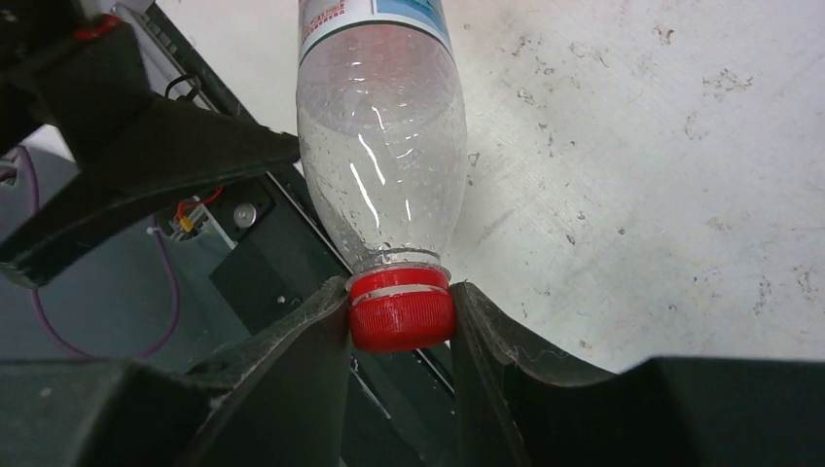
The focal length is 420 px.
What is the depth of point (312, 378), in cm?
8.0
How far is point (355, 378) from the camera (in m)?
0.438
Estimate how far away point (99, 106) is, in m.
0.170
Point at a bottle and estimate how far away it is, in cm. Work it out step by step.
Position in the image: (382, 126)
Edge pixels: (305, 178), (467, 169)
Size in pixels = sqrt((467 - 305)**2 + (178 - 169)**2) = 162 px
Physical size ~ 5.4 cm
Depth = focal length * physical size / size in pixels = 420 * 5.4 / 162 = 14.0 cm
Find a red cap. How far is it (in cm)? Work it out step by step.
Position in the image: (402, 315)
Edge pixels: (351, 312), (454, 306)
Size in pixels = sqrt((454 - 351)**2 + (312 - 306)**2) = 103 px
Physical size ~ 2.9 cm
Depth = focal length * physical size / size in pixels = 420 * 2.9 / 103 = 11.8 cm
